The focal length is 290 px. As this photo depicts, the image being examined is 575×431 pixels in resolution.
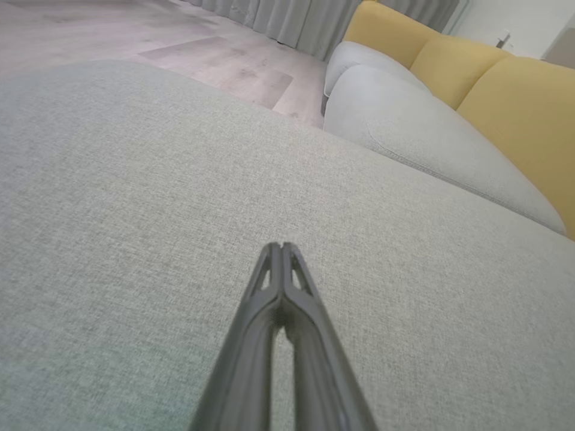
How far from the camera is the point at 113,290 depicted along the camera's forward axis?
0.139m

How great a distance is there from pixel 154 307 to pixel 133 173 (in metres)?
0.104

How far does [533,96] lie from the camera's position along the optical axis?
1.055m

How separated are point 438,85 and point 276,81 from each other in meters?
1.014

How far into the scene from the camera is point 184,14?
2.621 m

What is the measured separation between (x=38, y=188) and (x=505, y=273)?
0.370 meters

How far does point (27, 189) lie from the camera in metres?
0.163

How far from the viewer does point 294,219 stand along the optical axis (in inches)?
8.72

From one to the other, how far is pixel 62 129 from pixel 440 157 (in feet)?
2.169

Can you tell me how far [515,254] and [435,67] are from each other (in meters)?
2.103

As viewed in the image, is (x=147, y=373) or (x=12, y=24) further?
(x=12, y=24)

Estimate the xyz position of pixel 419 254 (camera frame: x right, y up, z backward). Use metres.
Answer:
(0.109, -0.032, -0.243)

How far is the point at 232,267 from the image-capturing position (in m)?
0.170

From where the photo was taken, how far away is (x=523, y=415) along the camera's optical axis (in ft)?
0.546

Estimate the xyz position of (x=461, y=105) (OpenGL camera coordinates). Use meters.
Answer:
(0.878, 0.555, -1.511)

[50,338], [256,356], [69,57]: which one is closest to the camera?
[256,356]

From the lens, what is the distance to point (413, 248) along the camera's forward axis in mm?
246

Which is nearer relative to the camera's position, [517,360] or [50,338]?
[50,338]

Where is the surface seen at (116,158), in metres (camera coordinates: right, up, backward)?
(-0.123, 0.041, -0.208)

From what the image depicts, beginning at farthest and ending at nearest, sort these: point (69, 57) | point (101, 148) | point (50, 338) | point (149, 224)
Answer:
point (69, 57), point (101, 148), point (149, 224), point (50, 338)

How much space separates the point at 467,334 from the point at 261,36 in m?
3.555

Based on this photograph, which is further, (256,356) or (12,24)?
(12,24)

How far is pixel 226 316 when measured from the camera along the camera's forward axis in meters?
0.148
